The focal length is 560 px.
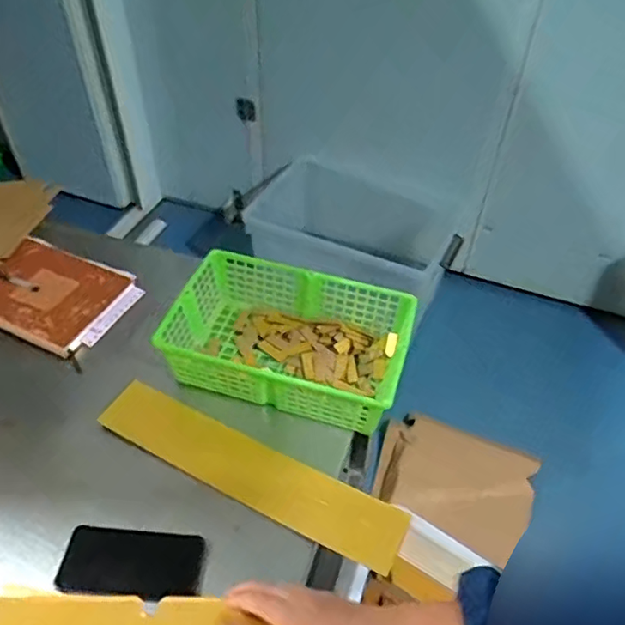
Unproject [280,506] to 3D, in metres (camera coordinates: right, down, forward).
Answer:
(-0.040, 0.243, 0.703)

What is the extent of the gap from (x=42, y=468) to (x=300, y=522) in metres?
0.350

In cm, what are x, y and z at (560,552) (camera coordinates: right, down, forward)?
(84.2, 81.5, 189.9)

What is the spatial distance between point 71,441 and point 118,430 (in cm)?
7.7

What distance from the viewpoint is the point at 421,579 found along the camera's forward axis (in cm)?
108.3

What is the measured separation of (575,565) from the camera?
1.935 metres

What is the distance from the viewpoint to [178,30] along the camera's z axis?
1724 millimetres

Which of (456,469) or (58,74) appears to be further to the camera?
(58,74)

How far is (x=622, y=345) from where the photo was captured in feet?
5.644

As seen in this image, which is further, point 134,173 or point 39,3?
point 134,173

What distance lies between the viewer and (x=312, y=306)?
892 mm

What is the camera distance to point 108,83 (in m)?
1.788

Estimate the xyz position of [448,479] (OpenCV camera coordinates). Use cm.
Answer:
(36.2, 44.4, 148.6)

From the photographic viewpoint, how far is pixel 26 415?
0.783m

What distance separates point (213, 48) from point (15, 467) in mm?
1456

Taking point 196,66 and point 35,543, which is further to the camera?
point 196,66

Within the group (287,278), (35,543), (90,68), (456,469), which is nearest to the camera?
(35,543)

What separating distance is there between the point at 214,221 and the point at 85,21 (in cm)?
74.4

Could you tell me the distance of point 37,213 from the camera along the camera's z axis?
1.047 m

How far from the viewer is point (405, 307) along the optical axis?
0.838 metres

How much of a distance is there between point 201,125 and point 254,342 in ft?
4.157

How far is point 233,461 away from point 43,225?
62.1 cm

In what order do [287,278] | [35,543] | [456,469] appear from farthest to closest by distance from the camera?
[456,469] → [287,278] → [35,543]
